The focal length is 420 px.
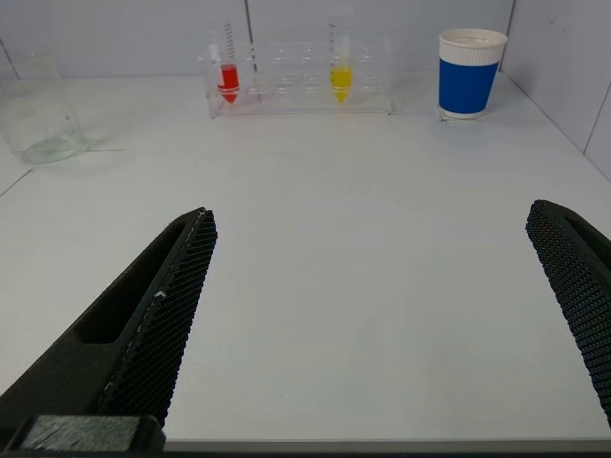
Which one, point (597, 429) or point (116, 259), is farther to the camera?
point (116, 259)

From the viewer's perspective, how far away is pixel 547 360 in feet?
0.733

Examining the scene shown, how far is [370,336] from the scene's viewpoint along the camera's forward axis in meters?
0.249

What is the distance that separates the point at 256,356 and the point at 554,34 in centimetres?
50.9

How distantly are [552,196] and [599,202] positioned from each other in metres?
0.039

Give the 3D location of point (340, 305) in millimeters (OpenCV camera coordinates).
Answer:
(24, 50, 271)

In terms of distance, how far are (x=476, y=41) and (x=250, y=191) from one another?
34.4cm

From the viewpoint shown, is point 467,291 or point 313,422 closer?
point 313,422

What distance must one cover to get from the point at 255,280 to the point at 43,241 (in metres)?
0.186

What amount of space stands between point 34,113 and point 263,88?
0.265 metres

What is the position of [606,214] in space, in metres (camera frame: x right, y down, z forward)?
(0.256, -0.013, 0.331)

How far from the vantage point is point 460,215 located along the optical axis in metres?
0.342

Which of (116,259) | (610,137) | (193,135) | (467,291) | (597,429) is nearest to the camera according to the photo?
(597,429)

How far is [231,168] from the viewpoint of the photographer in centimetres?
43.2

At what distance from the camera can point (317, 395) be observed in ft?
0.722

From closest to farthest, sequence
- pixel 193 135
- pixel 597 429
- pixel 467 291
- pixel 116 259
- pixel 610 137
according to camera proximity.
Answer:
1. pixel 597 429
2. pixel 467 291
3. pixel 116 259
4. pixel 610 137
5. pixel 193 135

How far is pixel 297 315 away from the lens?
10.48 inches

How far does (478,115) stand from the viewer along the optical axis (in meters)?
0.502

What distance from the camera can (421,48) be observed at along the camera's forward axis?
64.2 centimetres

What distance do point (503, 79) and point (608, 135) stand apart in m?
0.276

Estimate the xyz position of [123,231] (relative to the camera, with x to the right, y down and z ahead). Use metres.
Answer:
(-0.149, 0.003, 0.354)

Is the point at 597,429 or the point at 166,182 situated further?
the point at 166,182

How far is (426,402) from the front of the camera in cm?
21.1
